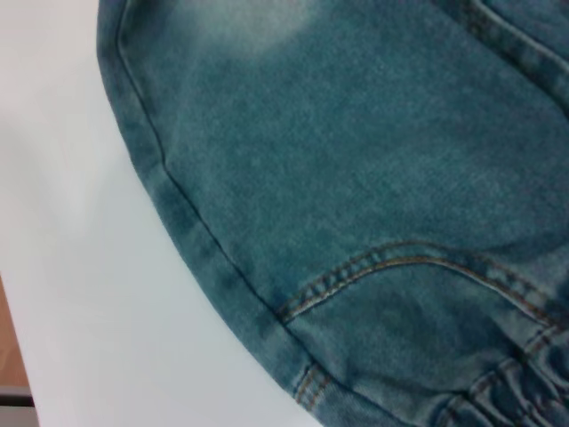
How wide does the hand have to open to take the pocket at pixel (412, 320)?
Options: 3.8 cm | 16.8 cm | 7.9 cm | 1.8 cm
7.9 cm

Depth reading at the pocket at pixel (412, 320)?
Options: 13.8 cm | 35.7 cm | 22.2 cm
22.2 cm

